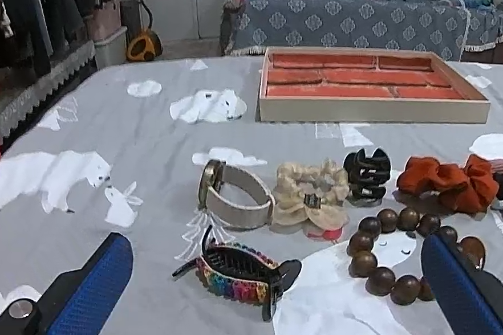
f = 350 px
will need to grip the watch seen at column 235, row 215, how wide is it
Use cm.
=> It's about 6.8 centimetres across.
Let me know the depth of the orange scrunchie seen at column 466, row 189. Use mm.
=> I'd estimate 281 millimetres.
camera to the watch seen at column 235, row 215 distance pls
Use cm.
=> It's roughly 28.5 centimetres from the lens.
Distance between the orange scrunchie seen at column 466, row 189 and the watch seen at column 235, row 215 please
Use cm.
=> About 20.5 centimetres.
